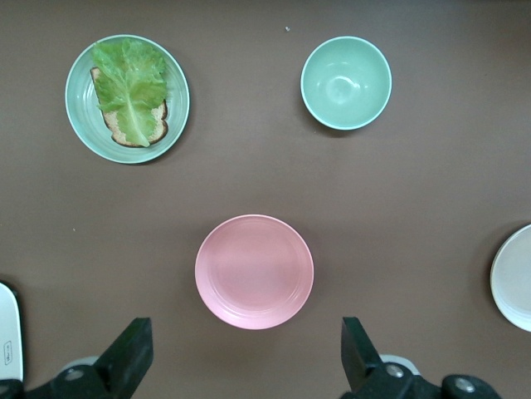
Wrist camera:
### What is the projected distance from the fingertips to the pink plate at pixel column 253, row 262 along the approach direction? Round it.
38 cm along the approach axis.

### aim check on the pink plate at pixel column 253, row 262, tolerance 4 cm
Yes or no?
no

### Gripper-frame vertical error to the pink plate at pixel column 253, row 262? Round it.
Shift 7 cm down.

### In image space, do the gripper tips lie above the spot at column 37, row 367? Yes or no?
Yes.

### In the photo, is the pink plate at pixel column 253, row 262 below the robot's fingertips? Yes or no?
No.

